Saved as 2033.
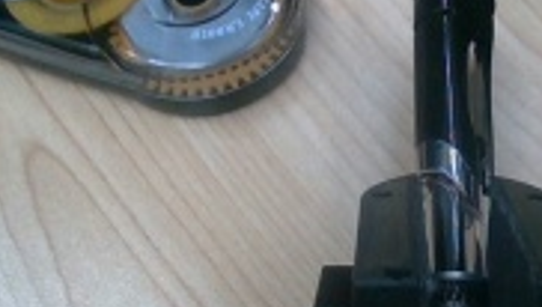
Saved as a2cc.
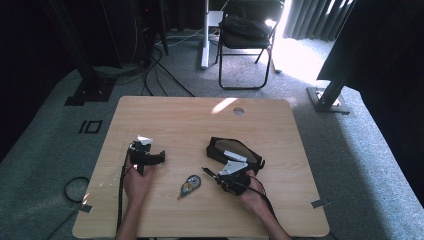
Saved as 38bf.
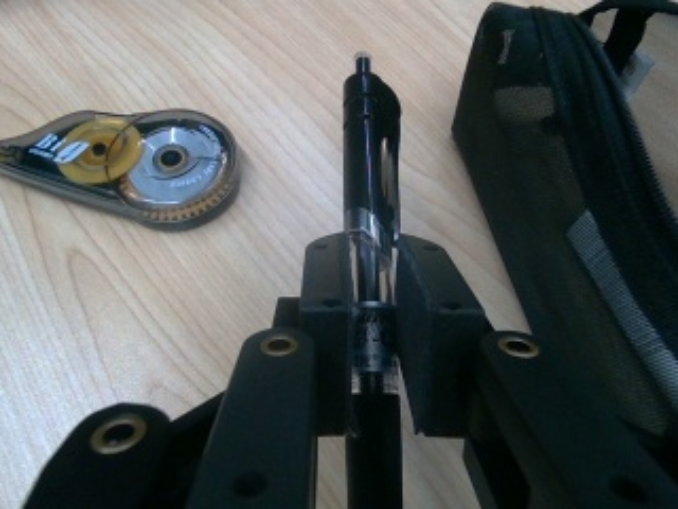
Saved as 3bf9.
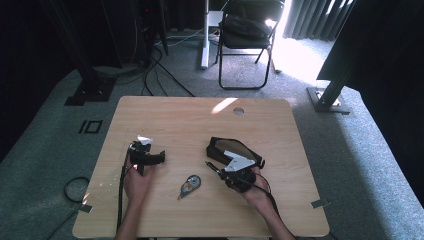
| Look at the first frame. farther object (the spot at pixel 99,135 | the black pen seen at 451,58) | The spot at pixel 99,135 |
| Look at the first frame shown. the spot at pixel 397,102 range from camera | 0.148 m |
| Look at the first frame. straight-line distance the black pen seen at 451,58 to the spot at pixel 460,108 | 0.010 m |
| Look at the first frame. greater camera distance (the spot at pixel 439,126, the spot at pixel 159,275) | The spot at pixel 159,275 |
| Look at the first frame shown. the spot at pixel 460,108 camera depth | 0.105 m |
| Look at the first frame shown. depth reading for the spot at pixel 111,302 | 0.132 m |
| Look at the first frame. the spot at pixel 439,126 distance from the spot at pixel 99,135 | 0.080 m |
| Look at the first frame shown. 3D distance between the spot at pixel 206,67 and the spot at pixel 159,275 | 0.044 m |
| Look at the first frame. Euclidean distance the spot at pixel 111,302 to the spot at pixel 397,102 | 0.074 m |
